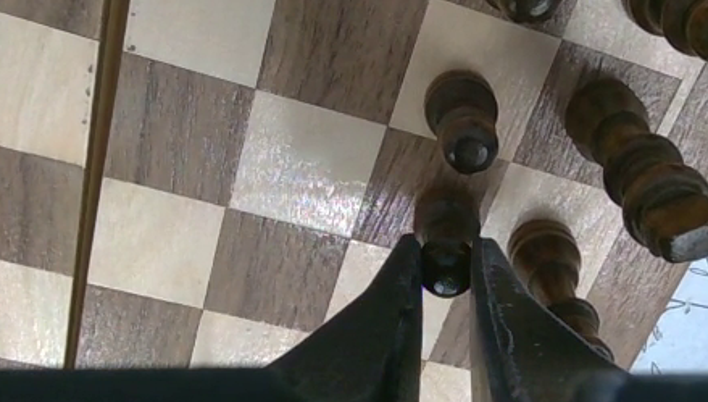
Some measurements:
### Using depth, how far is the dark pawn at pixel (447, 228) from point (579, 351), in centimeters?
7.0 centimetres

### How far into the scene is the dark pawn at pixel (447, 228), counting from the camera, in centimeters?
15.3 centimetres

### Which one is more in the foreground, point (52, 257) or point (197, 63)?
point (197, 63)

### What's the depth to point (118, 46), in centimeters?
15.2 centimetres

